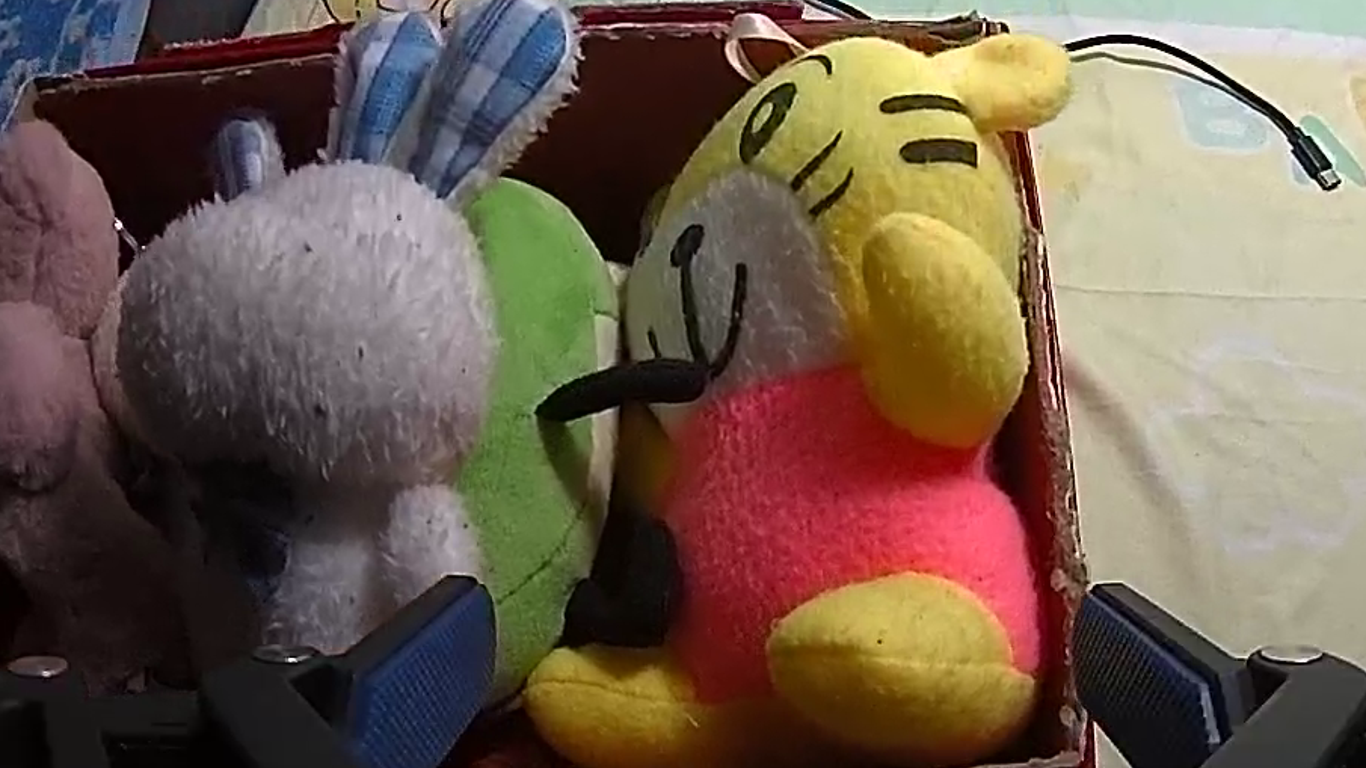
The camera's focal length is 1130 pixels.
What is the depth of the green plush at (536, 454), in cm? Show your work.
True size ≈ 11.3 cm
Edges: (532, 668), (542, 191)
Size in pixels = √((542 - 532)² + (668 - 191)²) = 477 px
Depth = focal length × true size / size in pixels = 1130 × 11.3 / 477 = 26.8 cm
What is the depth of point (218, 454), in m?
0.186
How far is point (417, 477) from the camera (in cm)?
19.5
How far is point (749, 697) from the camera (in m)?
0.225
